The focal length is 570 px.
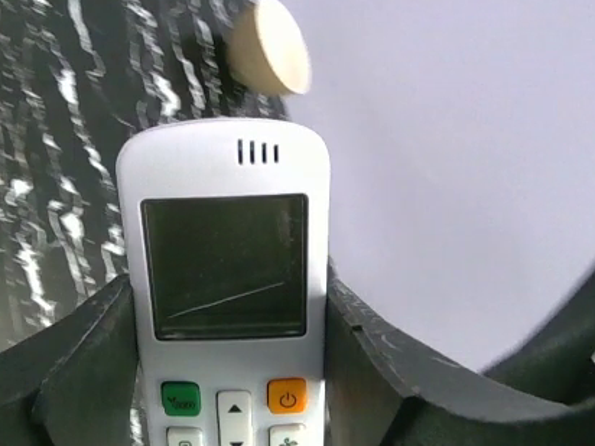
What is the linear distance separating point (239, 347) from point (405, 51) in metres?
0.694

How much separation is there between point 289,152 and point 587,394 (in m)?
0.238

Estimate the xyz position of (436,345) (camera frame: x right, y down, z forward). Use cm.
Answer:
(19.7, 17.6, 83.2)

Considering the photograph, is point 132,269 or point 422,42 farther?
point 422,42

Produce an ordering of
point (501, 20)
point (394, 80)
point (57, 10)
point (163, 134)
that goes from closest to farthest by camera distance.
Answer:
point (163, 134)
point (57, 10)
point (501, 20)
point (394, 80)

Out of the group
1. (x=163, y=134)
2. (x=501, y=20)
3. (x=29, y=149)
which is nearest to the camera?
(x=163, y=134)

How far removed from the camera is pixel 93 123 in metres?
0.431

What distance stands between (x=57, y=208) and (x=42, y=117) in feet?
0.221

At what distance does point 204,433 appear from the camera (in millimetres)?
140

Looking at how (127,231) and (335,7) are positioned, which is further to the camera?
(335,7)

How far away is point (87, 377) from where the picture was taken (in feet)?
0.278

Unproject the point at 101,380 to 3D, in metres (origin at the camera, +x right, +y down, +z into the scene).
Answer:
(-0.033, 0.027, 0.093)

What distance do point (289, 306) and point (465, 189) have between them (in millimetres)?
677

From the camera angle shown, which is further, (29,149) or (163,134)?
(29,149)

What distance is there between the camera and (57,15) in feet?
1.380

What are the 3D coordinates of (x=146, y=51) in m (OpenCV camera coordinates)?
(-0.142, -0.162, 0.515)

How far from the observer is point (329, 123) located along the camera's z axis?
2.675ft

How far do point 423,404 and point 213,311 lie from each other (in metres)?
0.071

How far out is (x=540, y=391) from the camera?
272 millimetres

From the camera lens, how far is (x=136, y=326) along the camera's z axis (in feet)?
0.404

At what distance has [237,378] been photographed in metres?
0.135

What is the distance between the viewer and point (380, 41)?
0.768 meters

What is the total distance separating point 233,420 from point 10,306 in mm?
253
